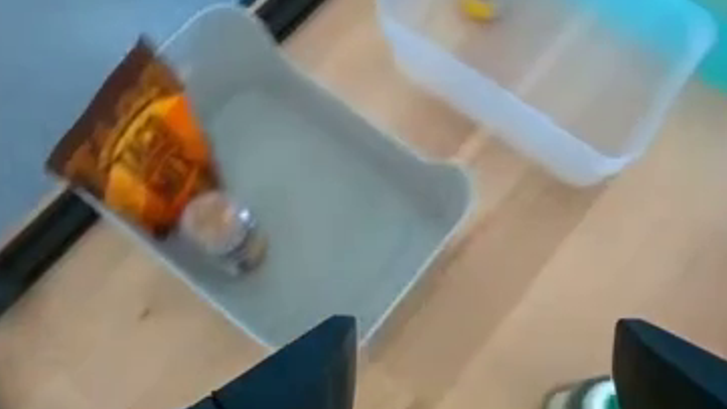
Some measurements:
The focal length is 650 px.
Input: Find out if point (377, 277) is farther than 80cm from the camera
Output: No
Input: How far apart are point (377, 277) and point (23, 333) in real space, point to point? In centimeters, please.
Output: 21.7cm or so.
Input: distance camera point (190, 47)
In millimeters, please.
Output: About 393mm.
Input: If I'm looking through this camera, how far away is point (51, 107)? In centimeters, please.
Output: 139.3cm or so.
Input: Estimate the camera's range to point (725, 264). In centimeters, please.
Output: Roughly 40.7cm.
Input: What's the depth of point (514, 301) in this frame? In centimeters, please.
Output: 40.5cm from the camera.
